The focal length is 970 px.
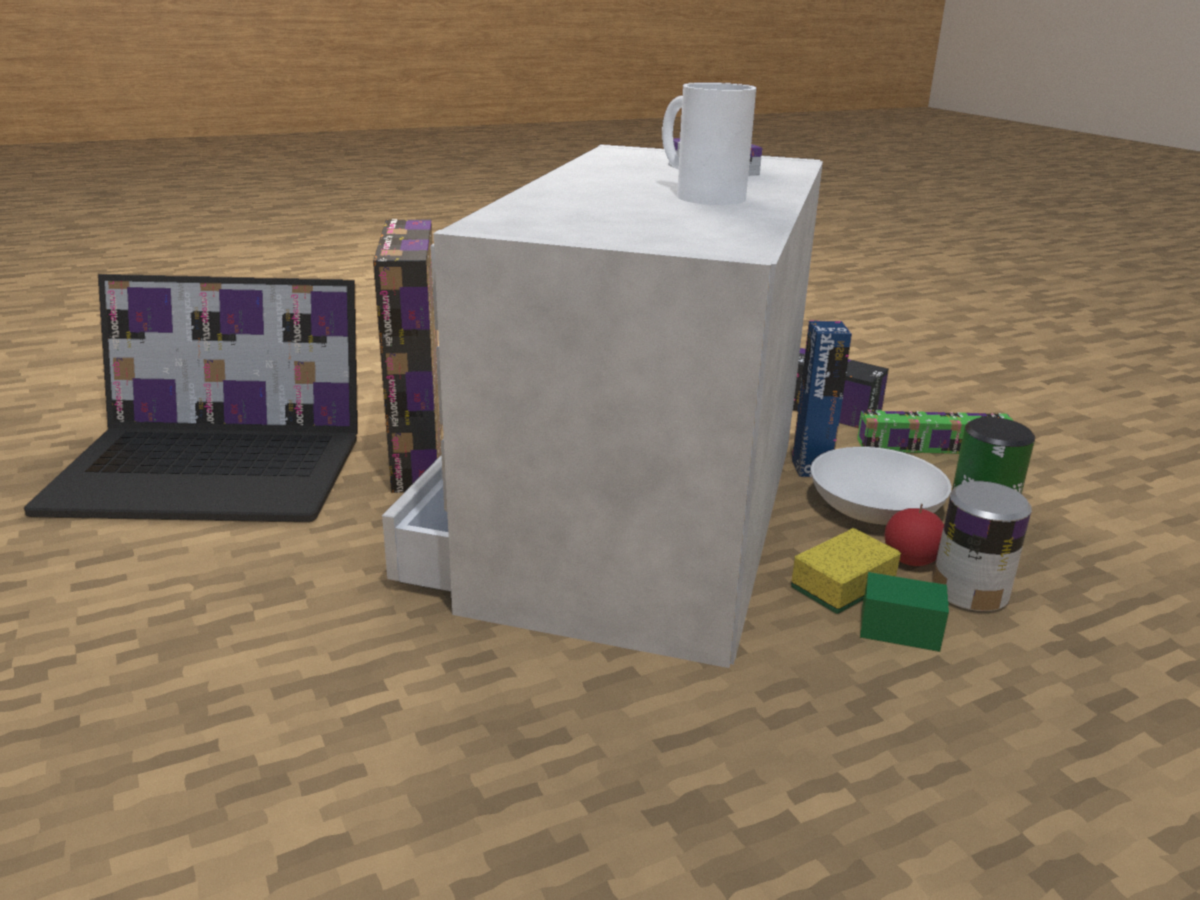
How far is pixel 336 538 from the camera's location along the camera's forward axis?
104.8cm

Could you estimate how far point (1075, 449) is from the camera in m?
1.297

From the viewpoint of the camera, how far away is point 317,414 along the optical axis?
1.255 metres

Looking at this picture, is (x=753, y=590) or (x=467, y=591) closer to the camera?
(x=467, y=591)

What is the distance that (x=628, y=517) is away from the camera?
0.829m

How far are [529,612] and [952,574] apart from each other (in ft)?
1.355

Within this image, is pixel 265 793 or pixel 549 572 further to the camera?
pixel 549 572

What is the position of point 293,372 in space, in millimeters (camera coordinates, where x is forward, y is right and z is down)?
(1246, -393, -99)

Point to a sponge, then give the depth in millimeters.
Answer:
(842, 569), 947 millimeters

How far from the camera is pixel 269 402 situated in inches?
49.29

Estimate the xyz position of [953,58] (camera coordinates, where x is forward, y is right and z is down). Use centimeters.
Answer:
(476.6, 173.2, -191.8)

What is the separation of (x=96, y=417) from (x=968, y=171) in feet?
9.362

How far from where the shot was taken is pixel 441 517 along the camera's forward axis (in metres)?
1.015

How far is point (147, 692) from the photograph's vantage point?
0.818m

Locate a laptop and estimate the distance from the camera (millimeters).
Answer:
(217,401), 1251 millimeters

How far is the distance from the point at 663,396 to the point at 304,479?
0.547 meters

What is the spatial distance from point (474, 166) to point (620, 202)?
92.26 inches

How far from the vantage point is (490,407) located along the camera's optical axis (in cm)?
82.1
